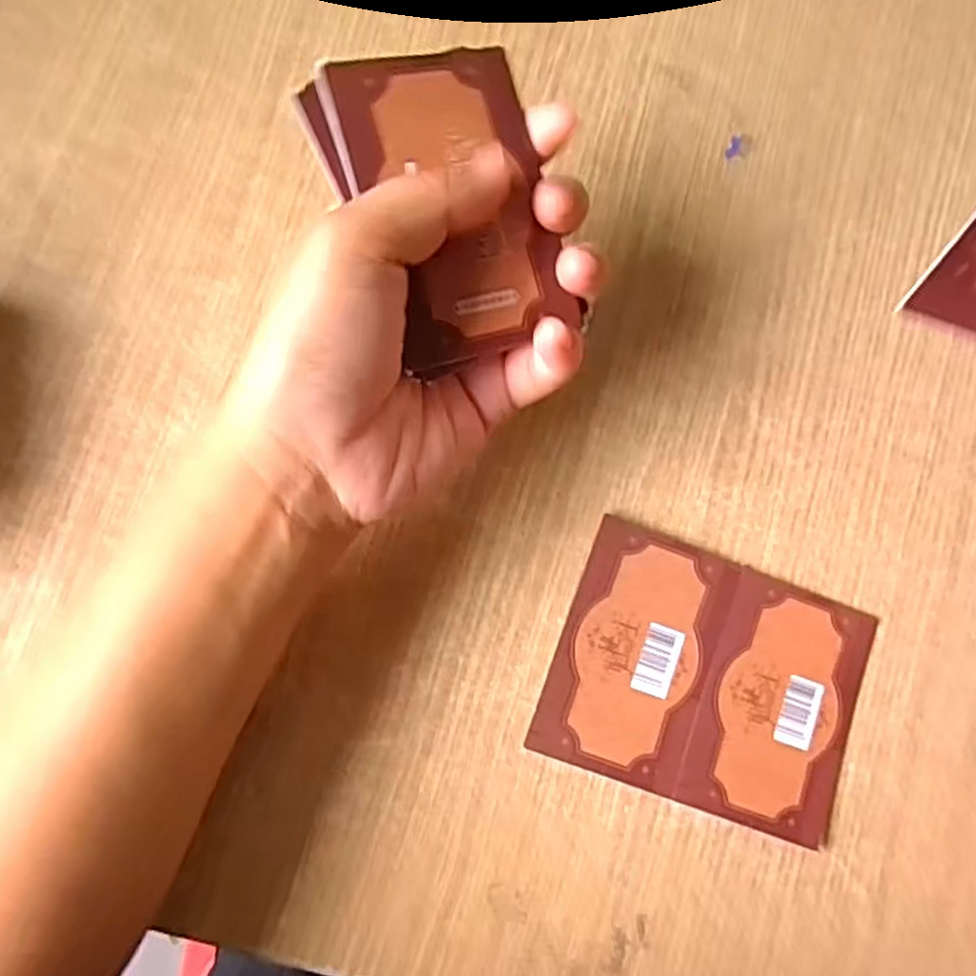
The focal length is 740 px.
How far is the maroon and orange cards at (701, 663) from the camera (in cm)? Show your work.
Endpoints: (562, 628), (848, 731)
Physical size ≈ 10.5 cm
Size in the image = √((848 − 562)² + (731 − 628)²) = 304 px
Depth = focal length × physical size / size in the image = 740 × 10.5 / 304 = 25.6 cm
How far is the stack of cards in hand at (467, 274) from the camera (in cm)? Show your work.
Endpoints: (393, 55), (494, 354)
Physical size ≈ 8.7 cm
Size in the image = √((494 − 393)² + (354 − 55)²) = 316 px
Depth = focal length × physical size / size in the image = 740 × 8.7 / 316 = 20.4 cm
